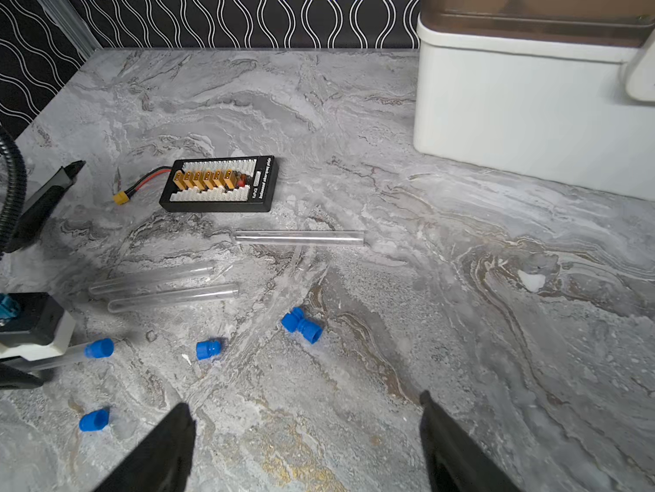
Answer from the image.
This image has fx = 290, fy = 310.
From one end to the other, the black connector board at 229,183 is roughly fifteen centimetres.
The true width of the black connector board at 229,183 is seven centimetres.
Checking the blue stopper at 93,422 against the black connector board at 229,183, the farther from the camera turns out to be the black connector board.
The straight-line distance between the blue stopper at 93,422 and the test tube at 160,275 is fourteen centimetres.
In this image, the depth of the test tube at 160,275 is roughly thirty-four centimetres.
